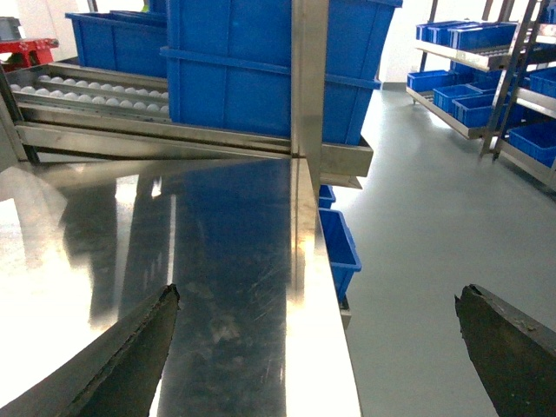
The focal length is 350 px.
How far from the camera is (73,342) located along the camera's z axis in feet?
1.09

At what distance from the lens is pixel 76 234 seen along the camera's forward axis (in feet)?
1.64

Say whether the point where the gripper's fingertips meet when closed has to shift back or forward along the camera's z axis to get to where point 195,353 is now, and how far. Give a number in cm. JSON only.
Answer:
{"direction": "forward", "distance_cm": 22.4}

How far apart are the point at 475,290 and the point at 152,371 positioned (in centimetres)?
8.6

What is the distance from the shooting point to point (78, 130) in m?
0.74

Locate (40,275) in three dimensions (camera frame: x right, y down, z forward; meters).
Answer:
(-0.294, 0.072, 0.419)

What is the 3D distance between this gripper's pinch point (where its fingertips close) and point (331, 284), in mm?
319

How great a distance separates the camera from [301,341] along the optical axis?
0.34m

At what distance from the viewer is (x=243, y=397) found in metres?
0.29

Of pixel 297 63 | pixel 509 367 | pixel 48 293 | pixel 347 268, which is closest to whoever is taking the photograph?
pixel 509 367

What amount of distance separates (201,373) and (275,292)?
4.89 inches

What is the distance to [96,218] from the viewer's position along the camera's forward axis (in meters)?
0.54

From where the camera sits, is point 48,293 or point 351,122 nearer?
point 48,293

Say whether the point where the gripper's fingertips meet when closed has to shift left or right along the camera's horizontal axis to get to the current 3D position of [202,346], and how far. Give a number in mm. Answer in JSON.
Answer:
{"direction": "left", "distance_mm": 86}

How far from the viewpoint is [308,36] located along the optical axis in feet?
2.08

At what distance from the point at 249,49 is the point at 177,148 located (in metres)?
0.26

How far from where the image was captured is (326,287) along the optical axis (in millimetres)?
408

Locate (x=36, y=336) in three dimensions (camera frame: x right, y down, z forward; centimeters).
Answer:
(-24.3, 11.9, 34.1)

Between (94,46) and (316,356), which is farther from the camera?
(94,46)

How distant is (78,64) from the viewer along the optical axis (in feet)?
3.95

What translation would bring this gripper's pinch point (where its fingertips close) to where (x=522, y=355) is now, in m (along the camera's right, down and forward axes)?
(0.042, 0.007, -0.028)

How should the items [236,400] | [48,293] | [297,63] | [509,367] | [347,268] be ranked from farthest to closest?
[347,268] → [297,63] → [48,293] → [236,400] → [509,367]

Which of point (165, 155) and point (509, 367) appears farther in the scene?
point (165, 155)

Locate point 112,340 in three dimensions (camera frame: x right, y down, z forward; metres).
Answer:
(-0.038, 0.028, 0.078)

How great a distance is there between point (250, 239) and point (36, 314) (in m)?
0.26

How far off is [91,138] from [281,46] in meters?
0.45

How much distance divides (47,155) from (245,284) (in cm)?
64.6
